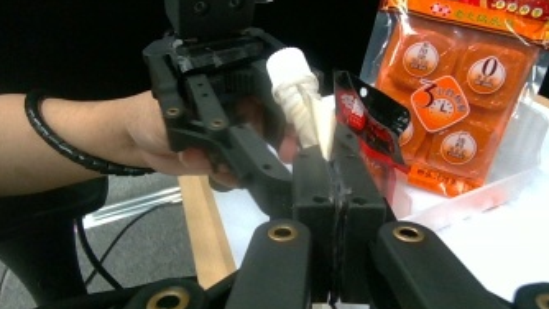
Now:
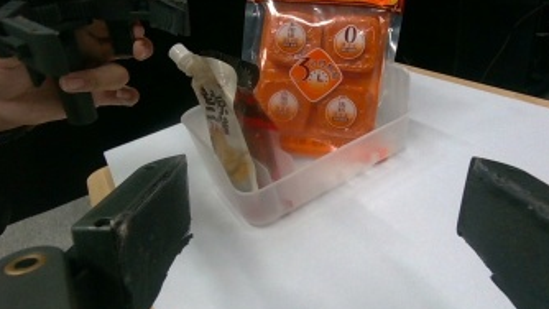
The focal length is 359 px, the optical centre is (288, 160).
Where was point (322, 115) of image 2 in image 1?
[437, 147]
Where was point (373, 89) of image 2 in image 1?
[500, 129]
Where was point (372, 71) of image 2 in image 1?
[503, 110]
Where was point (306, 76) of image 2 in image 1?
[429, 103]
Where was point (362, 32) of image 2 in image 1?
[504, 66]
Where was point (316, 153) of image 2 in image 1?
[420, 184]
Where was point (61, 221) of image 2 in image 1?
hidden
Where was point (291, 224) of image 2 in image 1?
hidden
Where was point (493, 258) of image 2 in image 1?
on the gripper
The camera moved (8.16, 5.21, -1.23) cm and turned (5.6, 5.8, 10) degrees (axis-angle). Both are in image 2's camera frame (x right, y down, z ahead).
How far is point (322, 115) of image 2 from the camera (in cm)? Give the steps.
Same point in image 1: (437, 147)
Lens distortion: small
With the camera's turn undone = (437, 147) rotated by (-5.6, -5.8, -10) degrees = (395, 160)
Shift in x = 395 − 322 = 73 px
Pixels from centre = 395 − 288 = 107 px
Depth = (focal length × move right − pixels from centre × move ahead) / shift = (359 × 8.16 − 107 × (-1.23)) / 73 = (2929.44 − (-131.61)) / 73 = 3061.05 / 73 = 41.9 cm
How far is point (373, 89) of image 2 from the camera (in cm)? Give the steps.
Same point in image 1: (500, 129)
Lens distortion: small
With the camera's turn undone = (500, 129) rotated by (-5.6, -5.8, -10) degrees = (447, 134)
Shift in x = 447 − 373 = 74 px
Pixels from centre = 447 − 288 = 159 px
Depth = (focal length × move right − pixels from centre × move ahead) / shift = (359 × 8.16 − 159 × (-1.23)) / 74 = (2929.44 − (-195.57)) / 74 = 3125.01 / 74 = 42.2 cm
